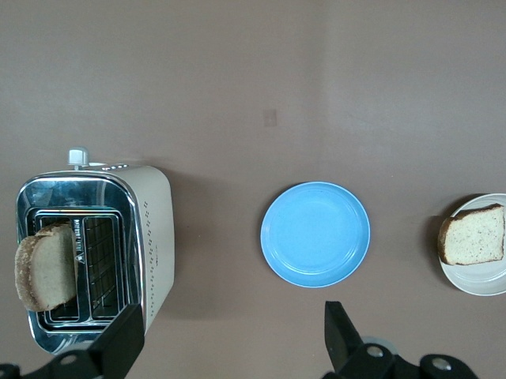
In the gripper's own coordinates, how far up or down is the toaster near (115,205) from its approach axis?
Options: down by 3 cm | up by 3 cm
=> up by 3 cm
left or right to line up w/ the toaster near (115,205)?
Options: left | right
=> left
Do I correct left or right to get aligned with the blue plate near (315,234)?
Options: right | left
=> right
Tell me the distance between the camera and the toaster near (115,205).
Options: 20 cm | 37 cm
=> 37 cm
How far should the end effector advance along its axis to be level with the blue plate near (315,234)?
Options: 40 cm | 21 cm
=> 40 cm
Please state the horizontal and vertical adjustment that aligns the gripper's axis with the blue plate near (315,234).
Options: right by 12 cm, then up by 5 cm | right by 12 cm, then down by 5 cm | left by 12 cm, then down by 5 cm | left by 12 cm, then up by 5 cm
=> right by 12 cm, then down by 5 cm
